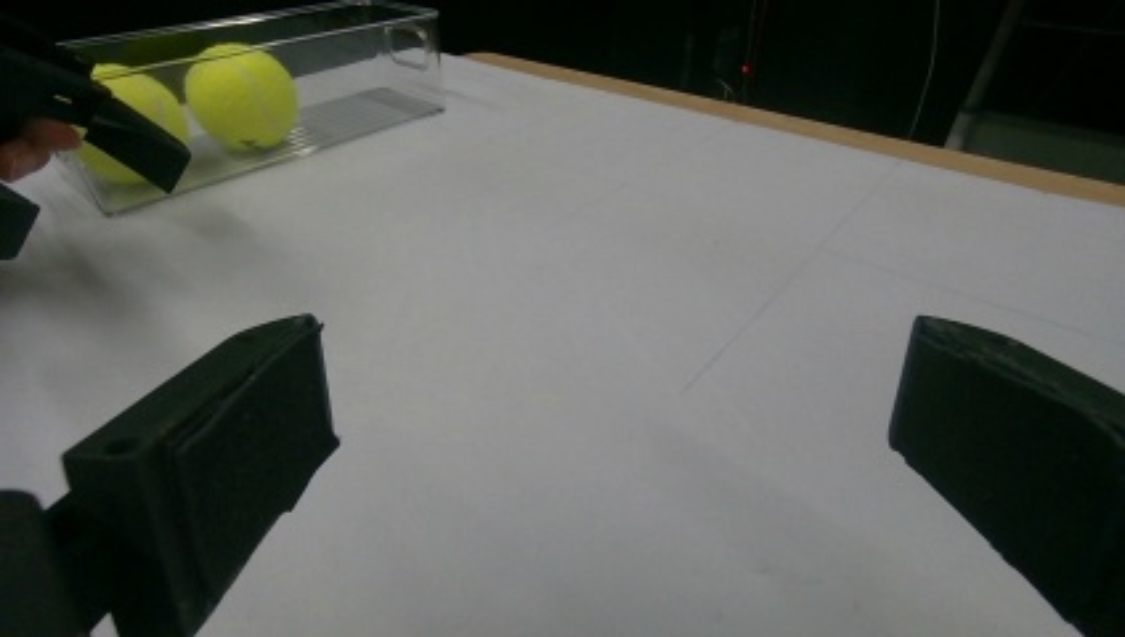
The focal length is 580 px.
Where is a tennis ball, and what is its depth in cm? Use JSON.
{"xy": [240, 86], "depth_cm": 34.4}
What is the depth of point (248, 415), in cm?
6.8
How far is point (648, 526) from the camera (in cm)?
16.7
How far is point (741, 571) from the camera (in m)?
0.156
